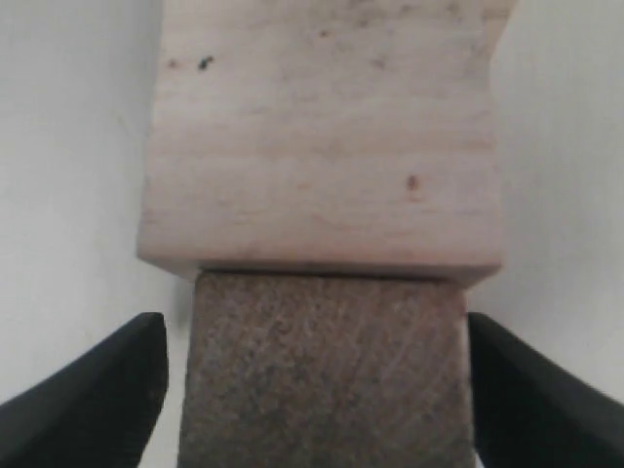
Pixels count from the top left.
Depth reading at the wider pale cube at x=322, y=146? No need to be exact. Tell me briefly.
About 3 inches from the camera.

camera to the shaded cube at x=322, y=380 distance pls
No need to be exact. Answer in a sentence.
The camera is 3 inches from the shaded cube at x=322, y=380.

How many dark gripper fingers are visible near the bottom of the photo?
There are two dark gripper fingers visible.

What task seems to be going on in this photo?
Handling or stacking blocks

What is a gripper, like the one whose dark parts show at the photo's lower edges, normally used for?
It is used for grasping and holding objects.

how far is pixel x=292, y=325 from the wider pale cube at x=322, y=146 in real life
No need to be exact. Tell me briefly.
About 1 inch.

